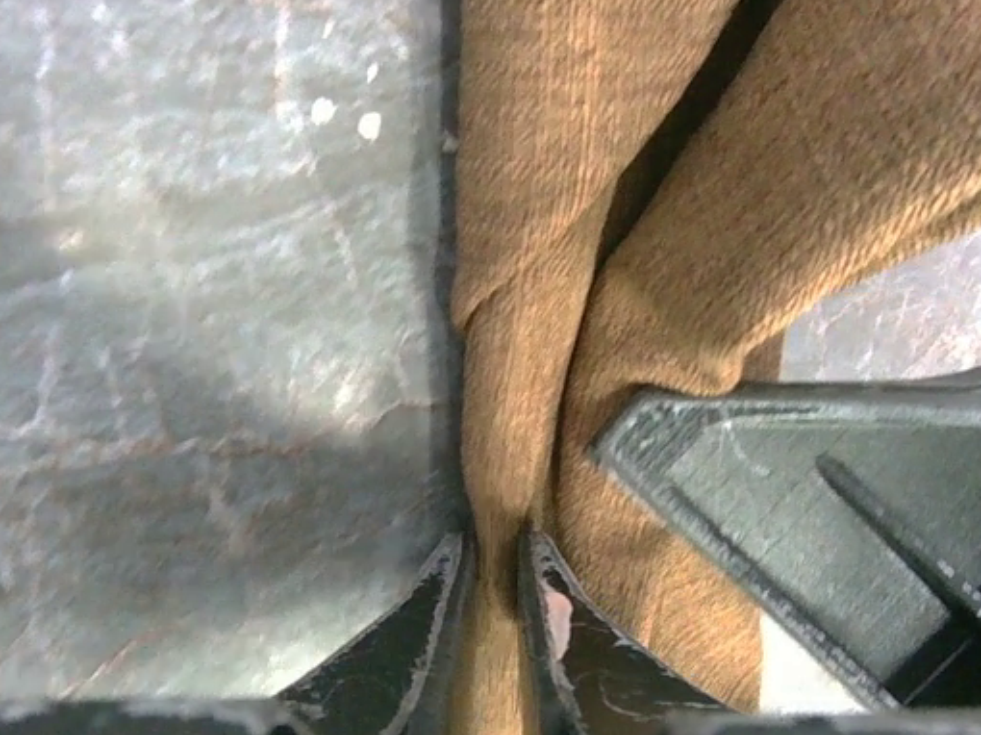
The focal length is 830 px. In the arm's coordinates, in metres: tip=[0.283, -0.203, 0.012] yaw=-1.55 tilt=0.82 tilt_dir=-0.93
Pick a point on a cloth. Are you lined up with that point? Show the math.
Cloth: at (731, 139)
Where the gripper would land if lowered straight down: (492, 552)
Error right in the picture: about 0.028 m
Error up in the picture: about 0.069 m
Picture right, in the arm's axes = (cos(yaw), sin(yaw)) = (cos(-1.55), sin(-1.55)) = (0.021, -1.000)
Picture up, in the arm's axes = (-sin(yaw), cos(yaw)) = (1.000, 0.021)
Move = error right * picture right + error up * picture up = 0.028 * (0.021, -1.000) + 0.069 * (1.000, 0.021) = (0.070, -0.027) m
New position = tip + move = (0.283, -0.203) + (0.070, -0.027) = (0.353, -0.230) m
Length of the move = sqrt(0.070^2 + (-0.027)^2) = 0.075 m
Lined up (within 0.02 m)? 0.075 >= 0.02, so no
